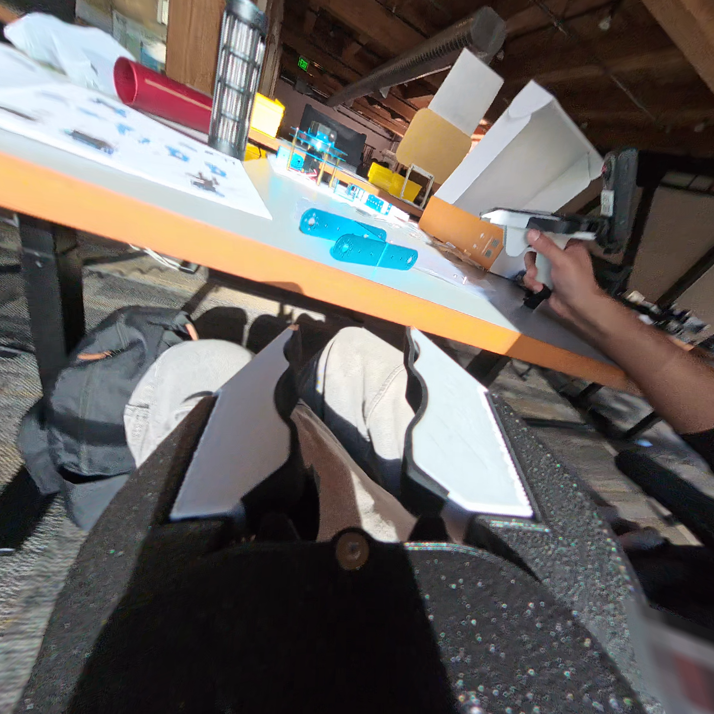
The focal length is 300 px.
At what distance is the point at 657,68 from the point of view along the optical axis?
4.015 metres

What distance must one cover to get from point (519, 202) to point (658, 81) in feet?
19.787

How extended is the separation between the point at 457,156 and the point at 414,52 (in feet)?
16.843

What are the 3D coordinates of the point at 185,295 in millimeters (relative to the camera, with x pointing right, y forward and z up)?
(-850, 1485, 307)

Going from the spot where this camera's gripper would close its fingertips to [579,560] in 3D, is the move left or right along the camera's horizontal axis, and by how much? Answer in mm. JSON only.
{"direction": "right", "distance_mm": 40}

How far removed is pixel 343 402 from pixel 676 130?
764.0 cm

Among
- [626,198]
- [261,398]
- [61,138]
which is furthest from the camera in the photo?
[626,198]

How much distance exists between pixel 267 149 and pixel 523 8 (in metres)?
4.905

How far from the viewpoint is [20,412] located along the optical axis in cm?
77.3

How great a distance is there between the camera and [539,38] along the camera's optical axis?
14.678 ft

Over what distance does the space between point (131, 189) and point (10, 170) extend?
0.188ft

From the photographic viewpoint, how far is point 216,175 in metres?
0.345

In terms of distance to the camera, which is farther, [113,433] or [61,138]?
[113,433]

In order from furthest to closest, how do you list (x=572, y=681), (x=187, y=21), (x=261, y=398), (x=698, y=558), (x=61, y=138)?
1. (x=187, y=21)
2. (x=698, y=558)
3. (x=61, y=138)
4. (x=261, y=398)
5. (x=572, y=681)

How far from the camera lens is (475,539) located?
0.064 meters

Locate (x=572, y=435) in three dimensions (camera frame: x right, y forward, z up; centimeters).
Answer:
(153.5, 213.4, -56.0)

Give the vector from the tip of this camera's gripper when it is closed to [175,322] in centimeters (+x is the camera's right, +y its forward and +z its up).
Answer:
(-19.7, 17.3, 2.3)

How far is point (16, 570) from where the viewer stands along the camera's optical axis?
1.857 feet

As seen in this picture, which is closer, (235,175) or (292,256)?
(292,256)

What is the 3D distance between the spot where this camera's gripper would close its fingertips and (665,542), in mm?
460

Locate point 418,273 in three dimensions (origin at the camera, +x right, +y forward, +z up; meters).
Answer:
(0.075, 0.365, 0.102)

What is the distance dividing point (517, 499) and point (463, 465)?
1.2 centimetres

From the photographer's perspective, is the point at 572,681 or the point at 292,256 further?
the point at 292,256

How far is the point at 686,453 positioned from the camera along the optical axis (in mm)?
2619

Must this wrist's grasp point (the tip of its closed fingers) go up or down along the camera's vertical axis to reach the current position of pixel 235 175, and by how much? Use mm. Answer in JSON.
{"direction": "up", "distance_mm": 222}

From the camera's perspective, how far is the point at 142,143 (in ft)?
1.024

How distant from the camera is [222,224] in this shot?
0.740 feet
